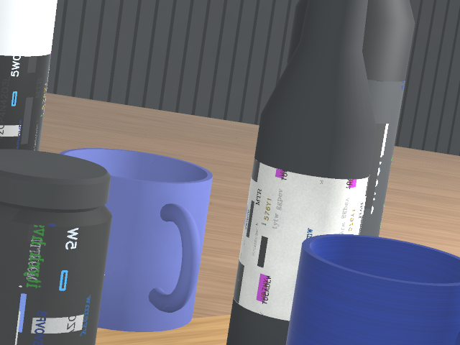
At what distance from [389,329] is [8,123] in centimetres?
24.0

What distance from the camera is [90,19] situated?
3382 mm

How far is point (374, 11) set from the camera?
80.7 centimetres

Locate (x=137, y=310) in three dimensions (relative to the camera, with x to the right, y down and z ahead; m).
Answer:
(-0.052, 0.077, 0.747)

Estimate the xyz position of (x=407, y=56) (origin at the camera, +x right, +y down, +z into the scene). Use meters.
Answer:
(0.110, -0.072, 0.831)

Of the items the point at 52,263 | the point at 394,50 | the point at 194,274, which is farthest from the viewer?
the point at 394,50

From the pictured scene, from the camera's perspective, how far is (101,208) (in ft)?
1.977

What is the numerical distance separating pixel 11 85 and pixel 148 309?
0.175 metres

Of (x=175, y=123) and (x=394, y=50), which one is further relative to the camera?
(x=175, y=123)

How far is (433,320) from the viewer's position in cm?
48.3

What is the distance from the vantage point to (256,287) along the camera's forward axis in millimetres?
678

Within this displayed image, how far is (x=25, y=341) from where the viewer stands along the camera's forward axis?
1.912ft

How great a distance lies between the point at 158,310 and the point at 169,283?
0.016m

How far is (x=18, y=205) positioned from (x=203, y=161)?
74.0cm

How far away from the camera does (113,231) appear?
737mm

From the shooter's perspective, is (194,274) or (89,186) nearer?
(89,186)

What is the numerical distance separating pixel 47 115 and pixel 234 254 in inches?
21.31

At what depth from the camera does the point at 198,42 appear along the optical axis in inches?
140.22

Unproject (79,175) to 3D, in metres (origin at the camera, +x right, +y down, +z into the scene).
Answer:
(-0.067, 0.001, 0.590)

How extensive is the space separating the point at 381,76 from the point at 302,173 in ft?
0.578

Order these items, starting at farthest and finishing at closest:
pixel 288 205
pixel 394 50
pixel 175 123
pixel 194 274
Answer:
pixel 175 123
pixel 394 50
pixel 194 274
pixel 288 205

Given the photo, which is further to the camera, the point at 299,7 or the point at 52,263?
the point at 299,7

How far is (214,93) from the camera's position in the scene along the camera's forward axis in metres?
3.625
